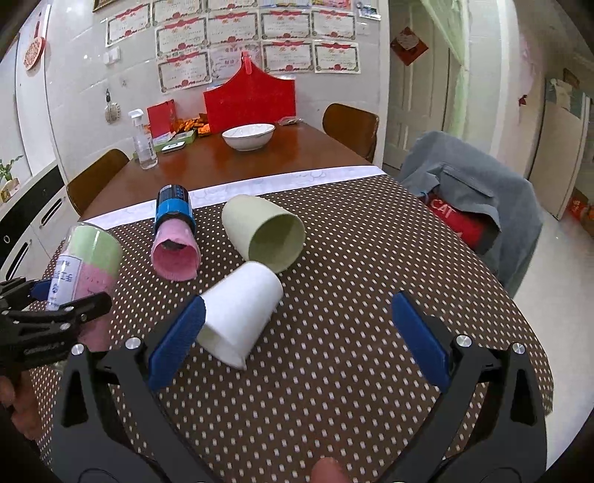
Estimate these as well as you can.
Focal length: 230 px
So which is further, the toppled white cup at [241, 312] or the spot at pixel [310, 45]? Farther: the spot at pixel [310, 45]
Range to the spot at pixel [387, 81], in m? Approximately 1.142 m.
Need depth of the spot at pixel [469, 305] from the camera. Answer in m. The camera is 0.213 m from the spot at pixel [469, 305].
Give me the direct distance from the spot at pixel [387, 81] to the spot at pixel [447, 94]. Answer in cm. ~82.4 cm
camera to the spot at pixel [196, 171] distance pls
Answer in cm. Maybe 56.5 cm.
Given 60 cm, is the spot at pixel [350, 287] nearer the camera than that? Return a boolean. True
